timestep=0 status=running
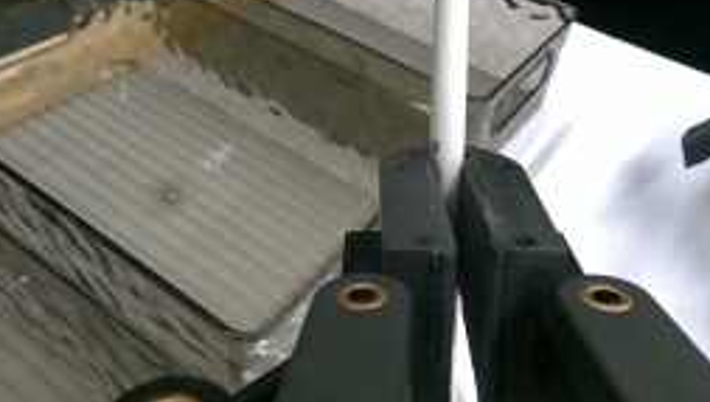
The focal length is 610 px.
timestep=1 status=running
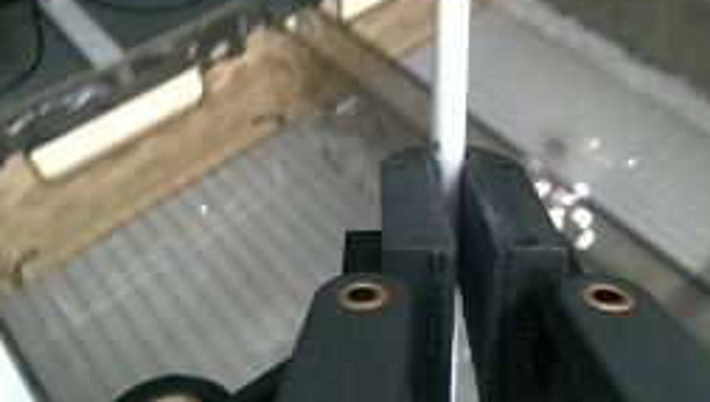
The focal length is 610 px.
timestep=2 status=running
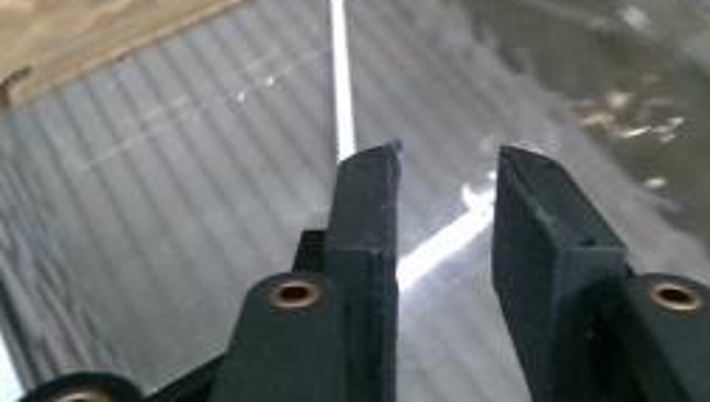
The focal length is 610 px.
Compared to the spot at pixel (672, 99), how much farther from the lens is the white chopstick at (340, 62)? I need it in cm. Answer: 6.2
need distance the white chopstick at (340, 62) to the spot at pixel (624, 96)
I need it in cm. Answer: 10.4
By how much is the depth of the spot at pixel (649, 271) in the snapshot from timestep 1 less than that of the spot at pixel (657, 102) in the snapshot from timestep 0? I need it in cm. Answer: 26.4
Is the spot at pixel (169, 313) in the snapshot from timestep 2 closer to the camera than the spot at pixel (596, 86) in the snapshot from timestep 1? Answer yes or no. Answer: yes
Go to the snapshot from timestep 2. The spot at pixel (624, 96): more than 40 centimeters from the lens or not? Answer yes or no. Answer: no
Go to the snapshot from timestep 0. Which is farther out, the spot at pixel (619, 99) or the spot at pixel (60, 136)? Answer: spot at pixel (619, 99)
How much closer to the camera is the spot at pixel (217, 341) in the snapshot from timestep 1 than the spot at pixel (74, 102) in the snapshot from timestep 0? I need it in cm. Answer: 12.2
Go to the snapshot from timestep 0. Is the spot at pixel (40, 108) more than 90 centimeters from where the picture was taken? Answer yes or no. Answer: no
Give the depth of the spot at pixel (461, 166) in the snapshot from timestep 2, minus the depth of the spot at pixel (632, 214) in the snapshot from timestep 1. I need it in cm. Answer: -8.4
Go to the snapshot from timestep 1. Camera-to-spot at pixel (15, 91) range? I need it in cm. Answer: 133.5
